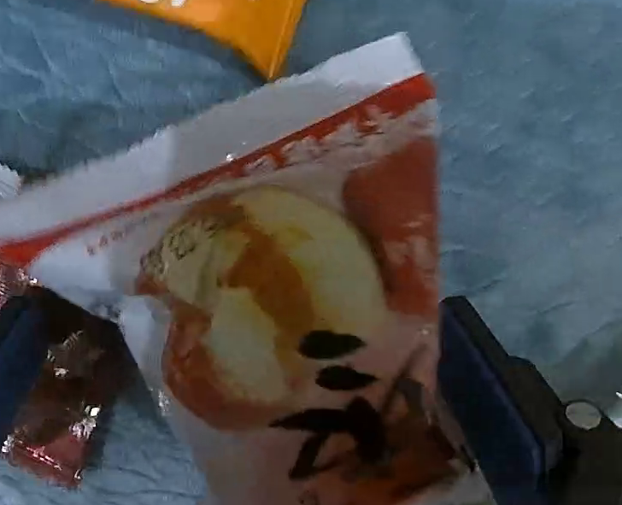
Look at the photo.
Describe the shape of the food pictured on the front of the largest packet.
The pictured food has a rounded shape.
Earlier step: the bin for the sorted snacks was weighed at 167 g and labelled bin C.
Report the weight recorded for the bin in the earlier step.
The bin was weighed at 167 g.
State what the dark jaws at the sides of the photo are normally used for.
They are normally used for gripping and holding objects.
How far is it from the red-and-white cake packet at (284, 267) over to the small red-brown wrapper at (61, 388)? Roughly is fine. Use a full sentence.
A straight line from the red-and-white cake packet at (284, 267) to the small red-brown wrapper at (61, 388) would be 8 centimeters long.
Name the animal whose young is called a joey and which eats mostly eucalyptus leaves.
The koala
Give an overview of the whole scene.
A large white and red packet with a food picture and dark brush-like lettering is in front of the camera, between dark gripper jaws. Part of an orange-yellow packet shows at the top, and a small shiny reddish-brown wrapper lies at the lower left. The surface behind them is blue-grey and looks wrinkled.
